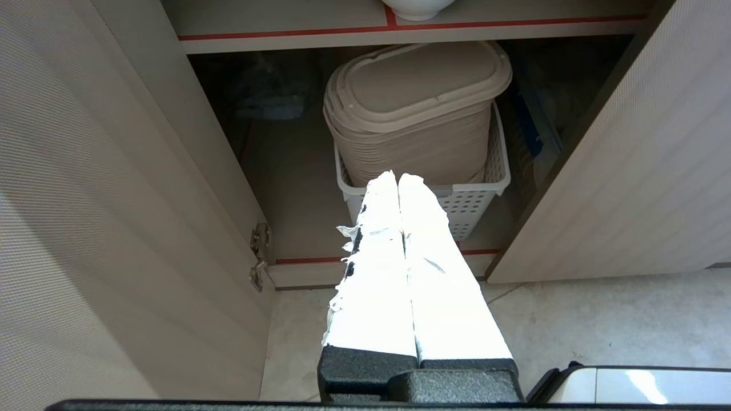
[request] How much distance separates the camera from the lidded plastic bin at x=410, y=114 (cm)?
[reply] The depth is 46.4 centimetres.
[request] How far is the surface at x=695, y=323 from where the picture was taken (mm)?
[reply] Depth: 702 millimetres.
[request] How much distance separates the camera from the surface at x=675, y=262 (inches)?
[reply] It's about 26.2 inches away.
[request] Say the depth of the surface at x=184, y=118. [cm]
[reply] It's roughly 39.4 centimetres from the lens.
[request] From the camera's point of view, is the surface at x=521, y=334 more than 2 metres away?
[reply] No
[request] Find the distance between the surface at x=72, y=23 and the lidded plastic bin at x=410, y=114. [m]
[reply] I'd say 0.333 metres.
